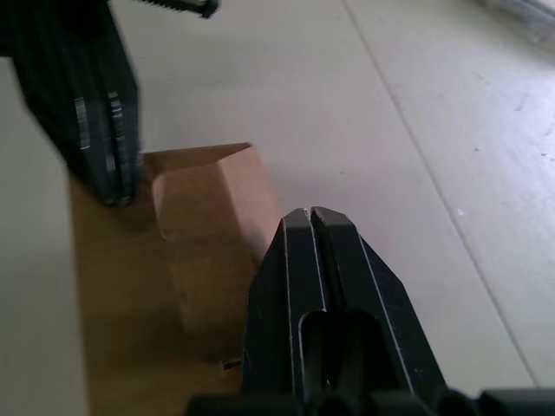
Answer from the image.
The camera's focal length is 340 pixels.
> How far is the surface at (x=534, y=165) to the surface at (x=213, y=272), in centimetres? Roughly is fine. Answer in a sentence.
The surface at (x=213, y=272) lies at a distance from the surface at (x=534, y=165) of about 28 cm.
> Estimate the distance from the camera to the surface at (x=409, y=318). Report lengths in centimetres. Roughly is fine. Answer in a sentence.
Looking through the camera, the surface at (x=409, y=318) is about 6 cm away.
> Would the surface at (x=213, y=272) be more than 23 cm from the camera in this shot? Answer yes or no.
no
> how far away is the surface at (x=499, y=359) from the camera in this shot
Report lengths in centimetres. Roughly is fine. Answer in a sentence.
Measured from the camera, the surface at (x=499, y=359) is 18 cm away.
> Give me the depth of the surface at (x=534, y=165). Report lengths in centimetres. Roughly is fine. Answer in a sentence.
The surface at (x=534, y=165) sits 26 cm from the camera.
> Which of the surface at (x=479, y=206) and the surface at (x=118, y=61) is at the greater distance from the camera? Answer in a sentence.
Of the pair the surface at (x=479, y=206) and the surface at (x=118, y=61), the one farther out is the surface at (x=479, y=206).
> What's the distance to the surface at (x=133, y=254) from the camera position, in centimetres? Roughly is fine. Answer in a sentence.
From the lens, the surface at (x=133, y=254) is about 10 cm away.
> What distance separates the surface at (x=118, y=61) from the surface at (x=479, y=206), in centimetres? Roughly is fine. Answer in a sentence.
The actual distance between the surface at (x=118, y=61) and the surface at (x=479, y=206) is close to 23 cm.
